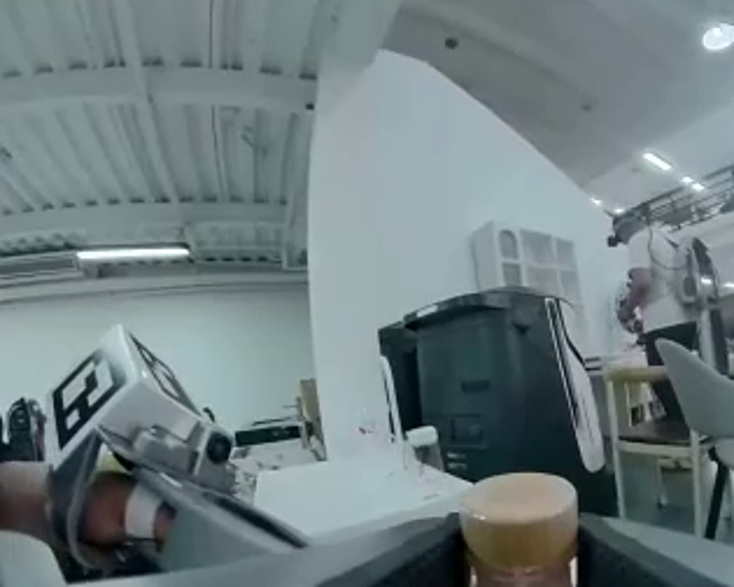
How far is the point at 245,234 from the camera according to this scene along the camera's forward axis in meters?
4.185

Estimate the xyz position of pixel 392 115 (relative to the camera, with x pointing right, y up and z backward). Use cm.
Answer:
(13.0, 144.8, -285.9)

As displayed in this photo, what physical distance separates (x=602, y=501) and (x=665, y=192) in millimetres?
6288

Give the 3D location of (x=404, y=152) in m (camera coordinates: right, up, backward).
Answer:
(0.241, 1.112, -2.795)

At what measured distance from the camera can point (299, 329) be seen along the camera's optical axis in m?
4.657

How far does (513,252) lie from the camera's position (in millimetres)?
2647

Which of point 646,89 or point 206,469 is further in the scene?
point 646,89

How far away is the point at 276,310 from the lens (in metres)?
4.668

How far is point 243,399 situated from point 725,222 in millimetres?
7338

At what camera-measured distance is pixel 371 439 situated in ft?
4.069

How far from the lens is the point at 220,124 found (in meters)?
2.632

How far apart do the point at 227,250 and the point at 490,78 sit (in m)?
4.570

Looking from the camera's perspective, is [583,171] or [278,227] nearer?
[278,227]

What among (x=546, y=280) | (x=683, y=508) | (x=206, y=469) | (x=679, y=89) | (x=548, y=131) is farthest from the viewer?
(x=548, y=131)

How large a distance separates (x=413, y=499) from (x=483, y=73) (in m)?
6.150

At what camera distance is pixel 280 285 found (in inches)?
188.30

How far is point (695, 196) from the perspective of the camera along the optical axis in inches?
166.28

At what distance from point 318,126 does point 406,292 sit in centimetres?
117.9

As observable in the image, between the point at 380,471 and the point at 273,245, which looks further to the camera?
the point at 273,245

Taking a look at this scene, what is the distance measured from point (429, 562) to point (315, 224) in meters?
1.635

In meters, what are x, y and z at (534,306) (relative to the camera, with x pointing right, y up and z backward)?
(0.609, -0.038, -1.206)

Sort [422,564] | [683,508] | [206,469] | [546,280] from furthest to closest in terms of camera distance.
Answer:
[546,280] > [683,508] > [206,469] > [422,564]

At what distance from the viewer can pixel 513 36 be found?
14.351 feet
